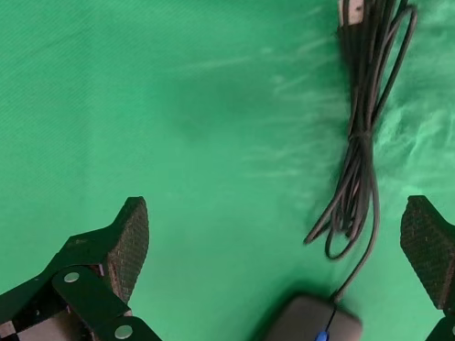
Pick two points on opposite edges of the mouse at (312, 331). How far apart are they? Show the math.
True size ≈ 6.5 cm
Edges: (263, 335), (362, 329)
Size in pixels = sqrt((362 - 263)^2 + (335 - 329)^2) = 99 px
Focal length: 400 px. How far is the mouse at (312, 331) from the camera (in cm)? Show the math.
Depth = focal length * true size / size in pixels = 400 * 6.5 / 99 = 26.3 cm
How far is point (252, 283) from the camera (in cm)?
25.3
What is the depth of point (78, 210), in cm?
23.4
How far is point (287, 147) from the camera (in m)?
0.228
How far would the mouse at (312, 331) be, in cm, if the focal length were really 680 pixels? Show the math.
Depth = focal length * true size / size in pixels = 680 * 6.5 / 99 = 44.6 cm
